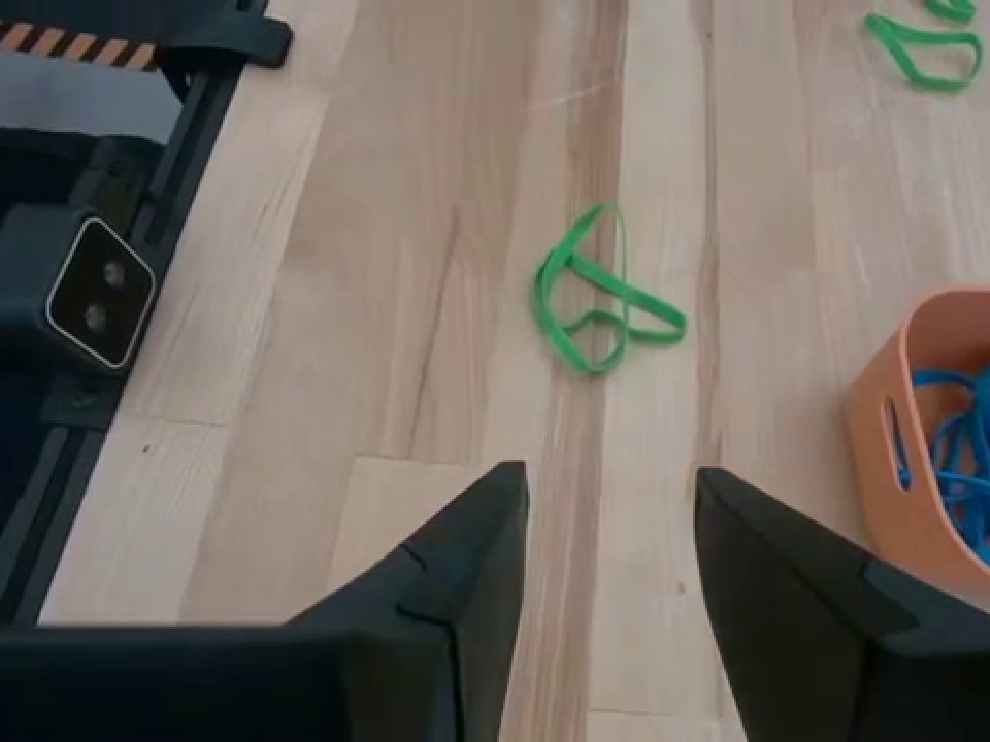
The left-right offset of the orange basket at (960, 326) with respect to the end effector is 14.2 cm right.
For the fingertips to be even with the orange basket, the arm must advance 14.5 cm.
